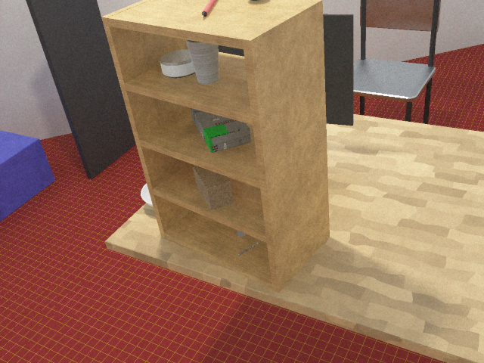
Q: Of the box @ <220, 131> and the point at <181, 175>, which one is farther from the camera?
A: Comparing the box @ <220, 131> and the point at <181, 175>, the more distant object is the point at <181, 175>.
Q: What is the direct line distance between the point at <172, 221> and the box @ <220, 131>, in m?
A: Measured in 3D, the distance from the point at <172, 221> to the box @ <220, 131> is 0.4 m.
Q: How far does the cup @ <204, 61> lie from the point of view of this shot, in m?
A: The depth at the cup @ <204, 61> is 1.1 m.
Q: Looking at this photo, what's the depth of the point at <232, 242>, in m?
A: The distance between the lens and the point at <232, 242> is 1.3 m.
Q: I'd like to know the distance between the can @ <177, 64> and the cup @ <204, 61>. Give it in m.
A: The 3D distance between the can @ <177, 64> and the cup @ <204, 61> comes to 0.1 m.
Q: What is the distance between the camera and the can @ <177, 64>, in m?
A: The z-distance from the camera to the can @ <177, 64> is 1.1 m.
